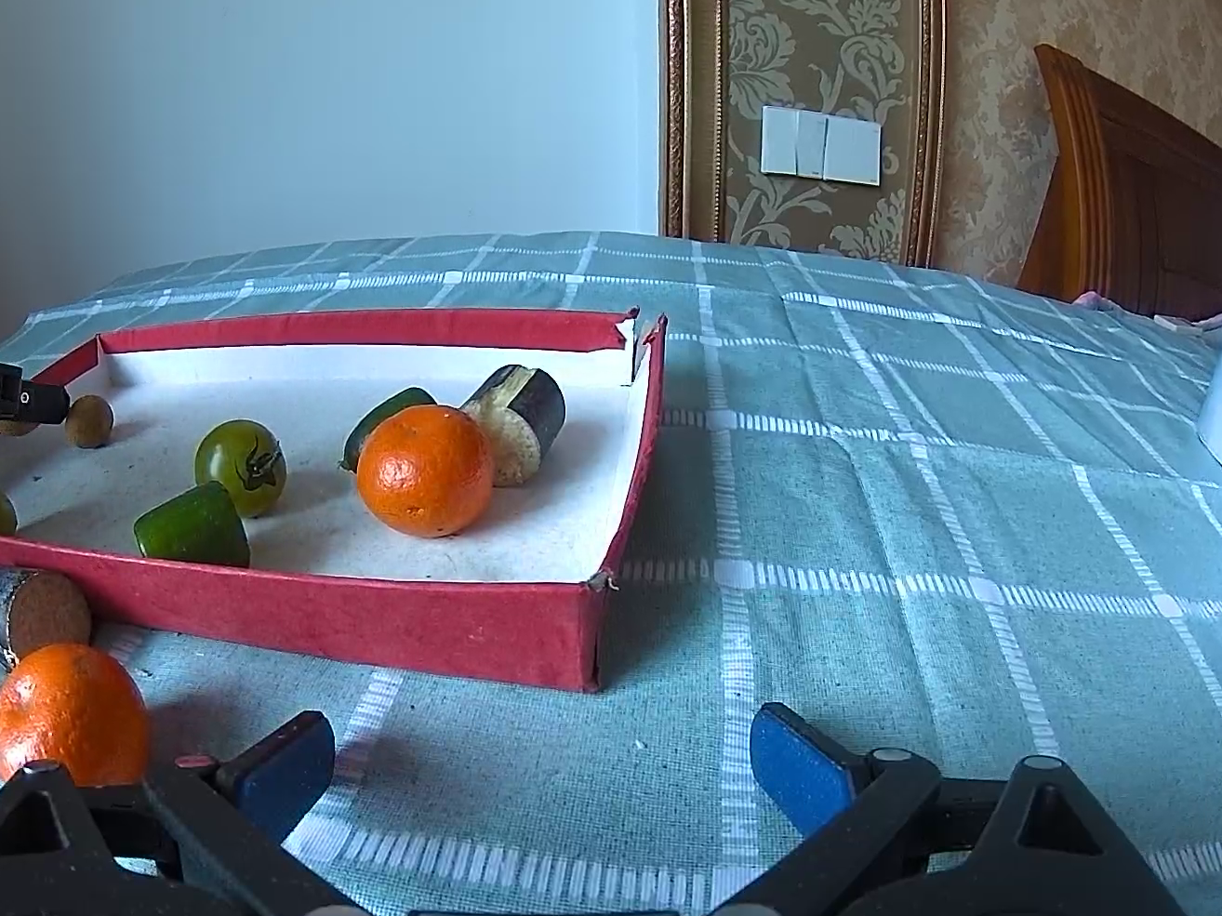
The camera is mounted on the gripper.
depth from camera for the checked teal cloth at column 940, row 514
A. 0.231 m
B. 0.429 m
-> A.
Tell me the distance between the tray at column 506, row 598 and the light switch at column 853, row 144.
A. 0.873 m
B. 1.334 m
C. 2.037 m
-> A.
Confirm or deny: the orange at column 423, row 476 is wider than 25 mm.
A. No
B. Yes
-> B.
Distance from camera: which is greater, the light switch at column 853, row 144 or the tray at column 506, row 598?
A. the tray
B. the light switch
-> B.
